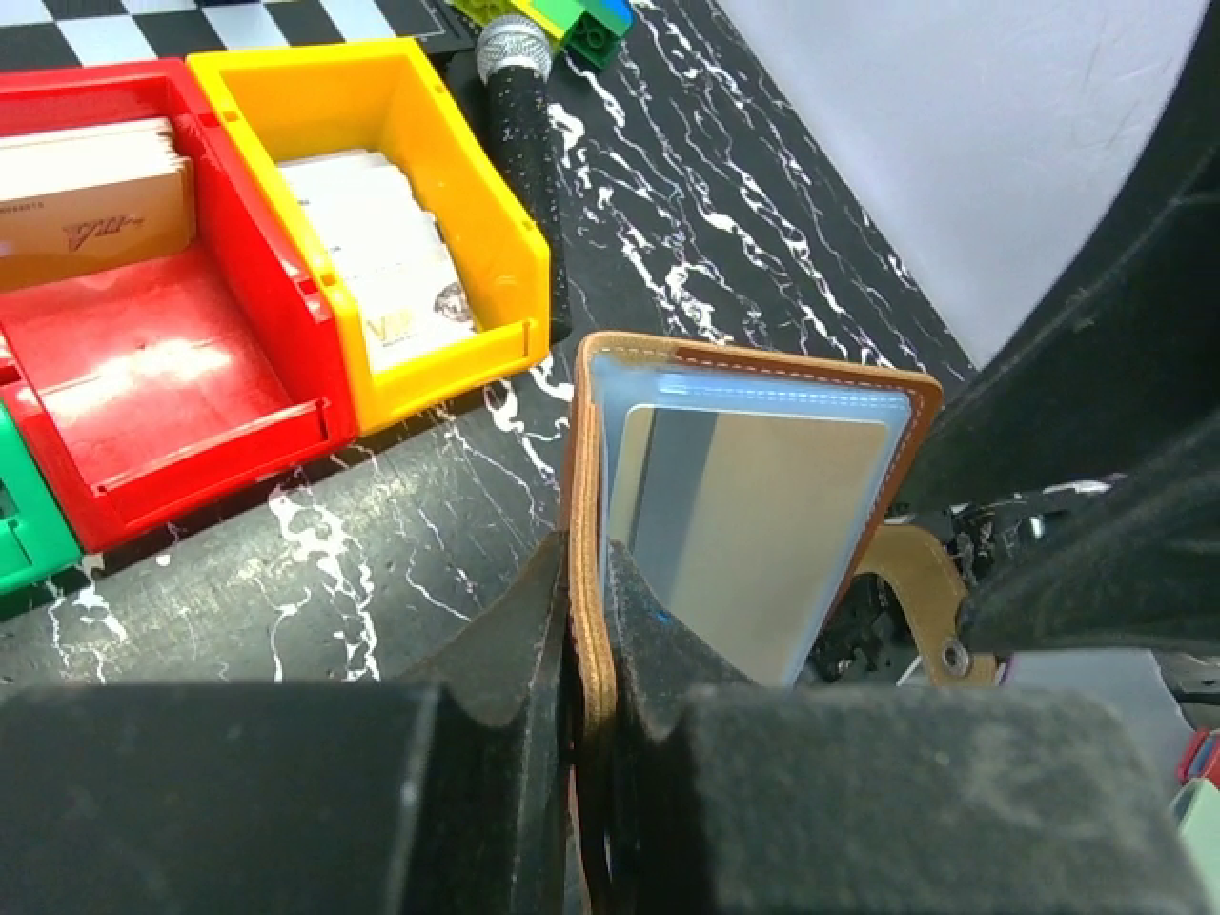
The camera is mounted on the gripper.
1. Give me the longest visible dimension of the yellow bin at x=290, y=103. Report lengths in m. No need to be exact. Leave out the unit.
0.19
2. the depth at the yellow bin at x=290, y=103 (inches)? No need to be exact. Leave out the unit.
15
